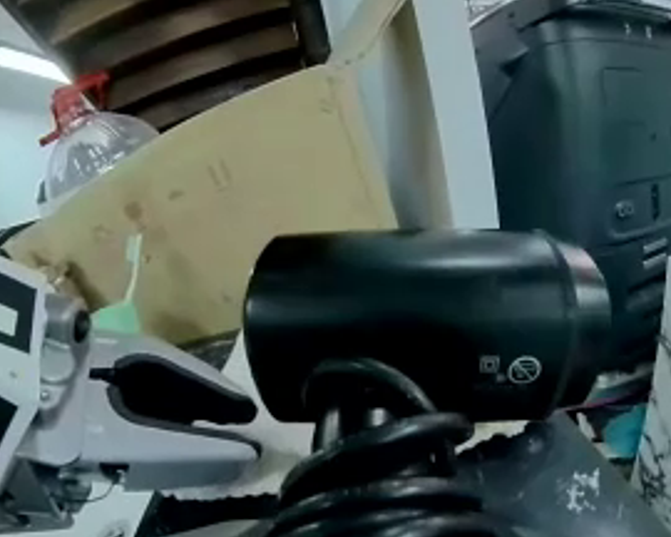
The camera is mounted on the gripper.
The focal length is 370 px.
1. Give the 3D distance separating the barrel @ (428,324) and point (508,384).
The distance separating the barrel @ (428,324) and point (508,384) is roughly 0.034 m.
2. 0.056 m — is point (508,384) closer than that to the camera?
no
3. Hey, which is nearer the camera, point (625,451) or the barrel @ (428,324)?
Between point (625,451) and the barrel @ (428,324), the one closer to the camera is the barrel @ (428,324).
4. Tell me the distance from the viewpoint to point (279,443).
The z-distance from the camera to point (279,443) is 0.230 m.
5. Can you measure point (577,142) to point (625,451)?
In the real scene, point (577,142) and point (625,451) are separated by 0.716 m, point to point.
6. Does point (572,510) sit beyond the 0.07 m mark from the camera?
yes
